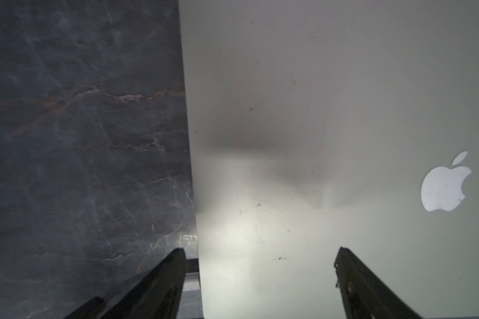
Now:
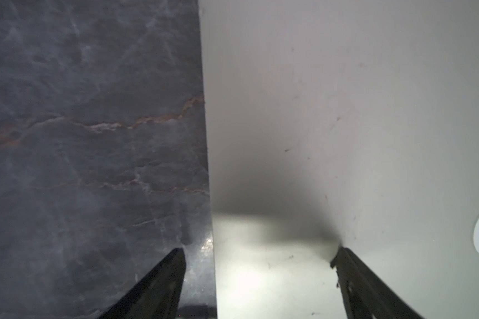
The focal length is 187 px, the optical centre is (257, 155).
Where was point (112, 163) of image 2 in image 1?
[135, 128]
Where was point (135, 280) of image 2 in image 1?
[152, 229]
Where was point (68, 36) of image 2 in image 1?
[104, 23]
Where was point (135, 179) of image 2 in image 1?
[153, 142]
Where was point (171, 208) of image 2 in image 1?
[182, 167]
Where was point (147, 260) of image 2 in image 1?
[161, 212]
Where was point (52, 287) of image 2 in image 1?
[86, 232]
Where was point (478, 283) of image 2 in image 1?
[446, 241]
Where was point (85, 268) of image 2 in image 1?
[112, 217]
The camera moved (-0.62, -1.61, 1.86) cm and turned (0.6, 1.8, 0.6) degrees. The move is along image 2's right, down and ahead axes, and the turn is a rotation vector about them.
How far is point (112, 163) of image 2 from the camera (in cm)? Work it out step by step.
Match in image 1: (135, 128)
Lens distortion: small
Without the rotation = (135, 128) rotated by (-0.6, -1.8, -0.6) degrees = (126, 131)
Shift in y = 131 − 163 = -32 px
Pixels from centre = 131 − 155 = -24 px
Depth = (focal length × move down − pixels from centre × move ahead) / shift = (187 × (-1.61) − (-24) × 1.86) / (-32) = (-301.07 − (-44.64)) / (-32) = -256.43 / (-32) = 8.0 cm
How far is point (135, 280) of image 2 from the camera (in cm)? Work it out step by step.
Match in image 1: (152, 229)
Lens distortion: small, but non-square pixels can throw off triangulation
Depth ≈ 10.3 cm
